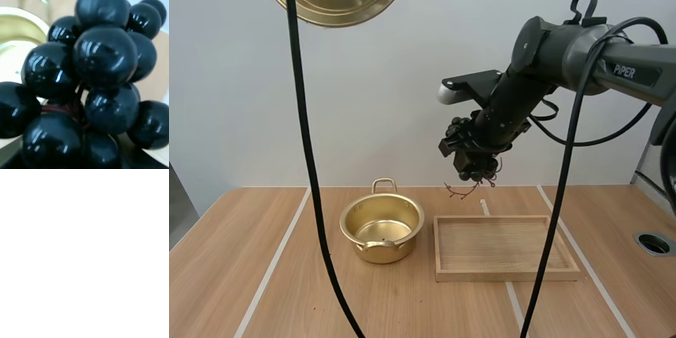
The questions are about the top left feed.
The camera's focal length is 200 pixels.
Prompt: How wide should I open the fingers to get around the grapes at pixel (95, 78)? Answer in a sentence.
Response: My estimate is 25 millimeters.

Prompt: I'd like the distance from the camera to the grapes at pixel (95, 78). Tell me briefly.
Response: About 75 millimeters.

